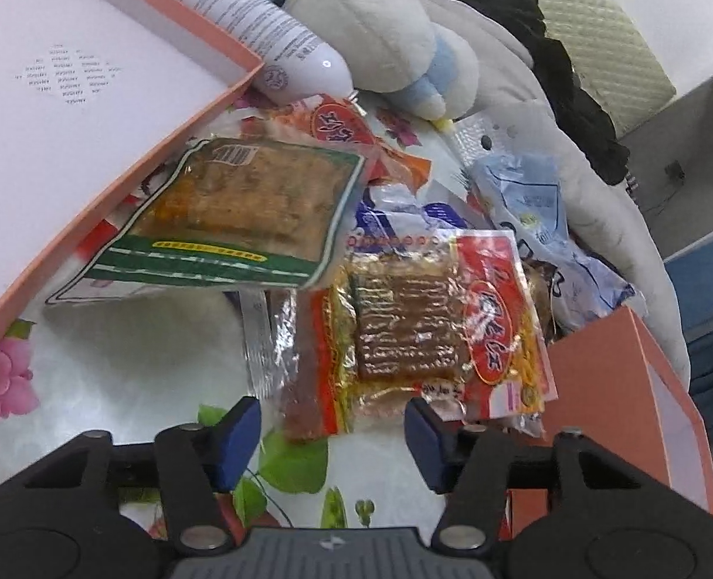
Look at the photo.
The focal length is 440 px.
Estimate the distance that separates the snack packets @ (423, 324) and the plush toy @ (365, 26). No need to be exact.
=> 22 cm.
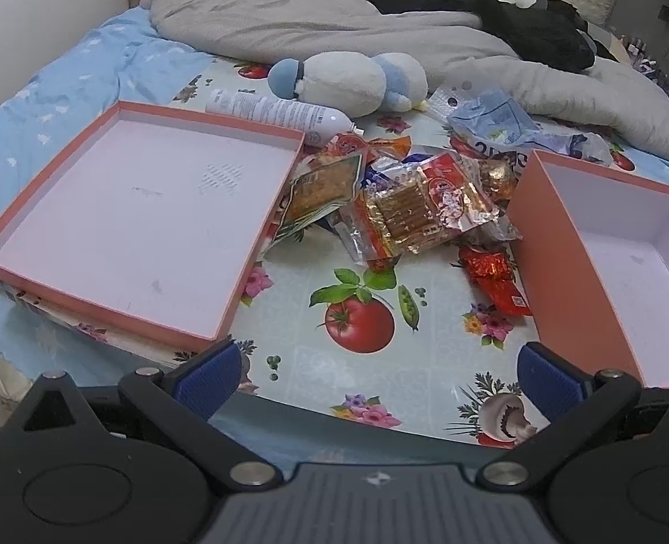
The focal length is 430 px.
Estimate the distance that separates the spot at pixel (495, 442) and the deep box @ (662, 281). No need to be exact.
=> 41 cm.
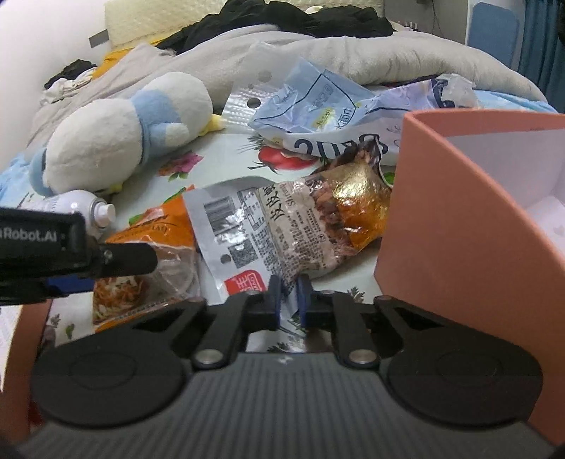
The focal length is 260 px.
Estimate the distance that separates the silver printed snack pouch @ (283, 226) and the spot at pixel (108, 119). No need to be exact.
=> 21 cm.
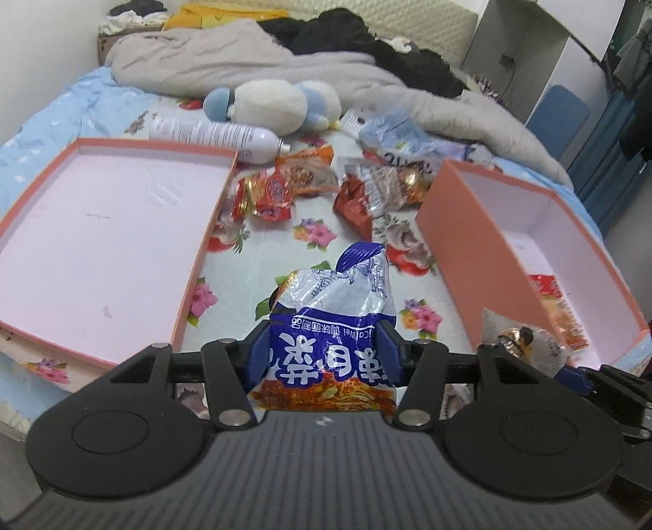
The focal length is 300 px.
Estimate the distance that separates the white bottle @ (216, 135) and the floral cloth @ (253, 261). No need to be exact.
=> 22 cm.
